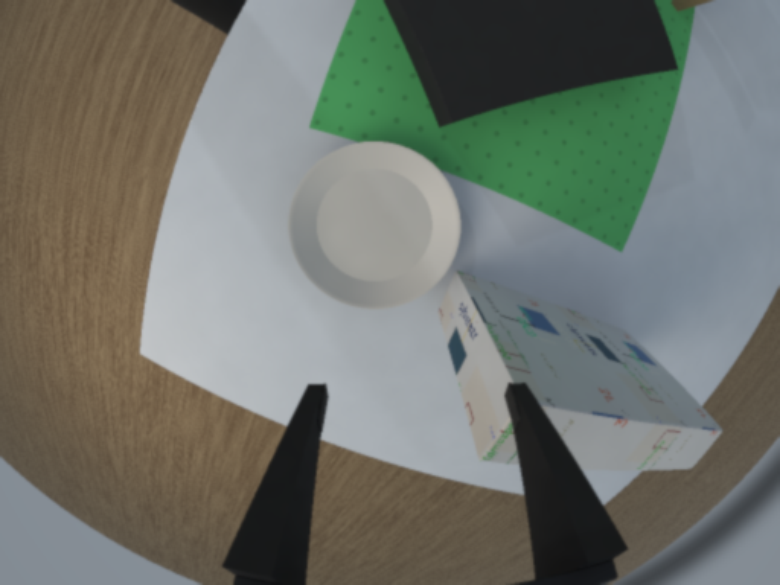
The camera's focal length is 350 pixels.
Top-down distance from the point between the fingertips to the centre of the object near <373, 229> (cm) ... 3.2 cm
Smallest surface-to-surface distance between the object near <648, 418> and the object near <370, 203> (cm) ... 1.1 cm
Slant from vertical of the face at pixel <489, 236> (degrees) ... 90 deg
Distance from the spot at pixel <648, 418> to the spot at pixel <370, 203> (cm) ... 24.8 cm
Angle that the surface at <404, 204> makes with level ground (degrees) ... 0 deg
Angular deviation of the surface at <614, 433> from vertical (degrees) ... 90 deg
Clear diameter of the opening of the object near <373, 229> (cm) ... 13.4 cm
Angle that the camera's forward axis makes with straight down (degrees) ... 23 deg
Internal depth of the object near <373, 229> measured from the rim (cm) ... 1.1 cm
